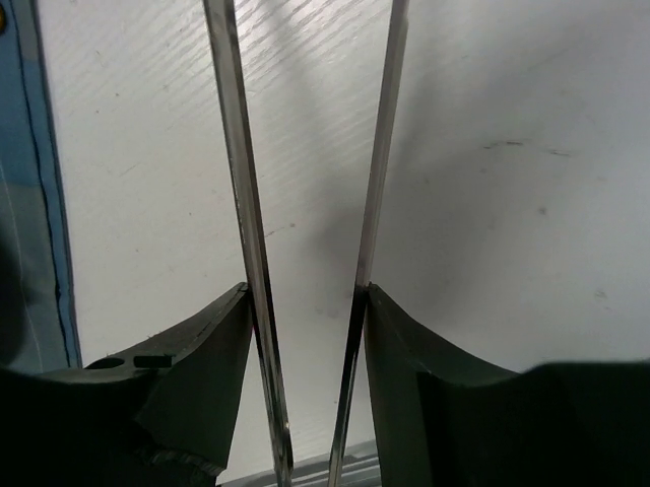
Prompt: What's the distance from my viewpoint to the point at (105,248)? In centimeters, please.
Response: It's 21.6 centimeters away.

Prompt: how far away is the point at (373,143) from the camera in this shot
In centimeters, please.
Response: About 17.3 centimeters from the camera.

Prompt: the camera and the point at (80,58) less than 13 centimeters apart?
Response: Nope

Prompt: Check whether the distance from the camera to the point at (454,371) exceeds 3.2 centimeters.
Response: Yep

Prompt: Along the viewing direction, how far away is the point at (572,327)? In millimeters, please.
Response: That's 203 millimeters.

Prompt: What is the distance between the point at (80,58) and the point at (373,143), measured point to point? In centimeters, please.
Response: About 13.3 centimeters.

